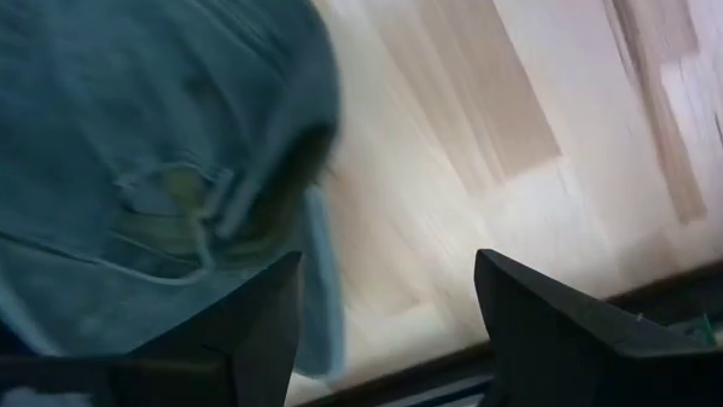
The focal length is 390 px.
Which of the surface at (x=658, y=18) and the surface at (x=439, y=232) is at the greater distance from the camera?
The surface at (x=439, y=232)

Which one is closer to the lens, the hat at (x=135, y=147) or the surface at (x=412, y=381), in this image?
The hat at (x=135, y=147)

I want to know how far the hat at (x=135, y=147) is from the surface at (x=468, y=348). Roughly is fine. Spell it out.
Twenty centimetres

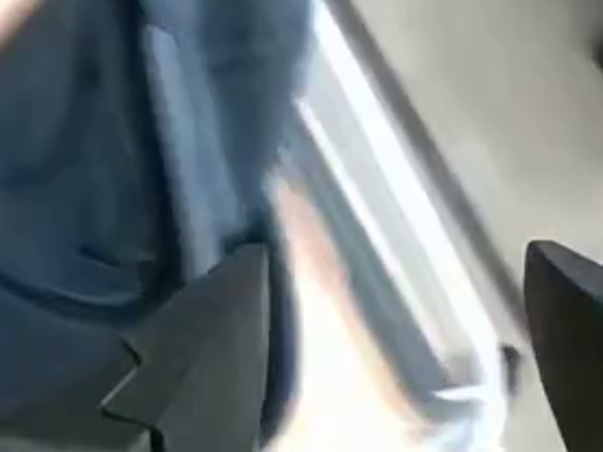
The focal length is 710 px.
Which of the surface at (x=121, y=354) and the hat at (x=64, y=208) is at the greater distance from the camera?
The hat at (x=64, y=208)

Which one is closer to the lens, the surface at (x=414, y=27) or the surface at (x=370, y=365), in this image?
The surface at (x=370, y=365)

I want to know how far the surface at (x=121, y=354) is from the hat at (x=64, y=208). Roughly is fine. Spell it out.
Twenty-three centimetres

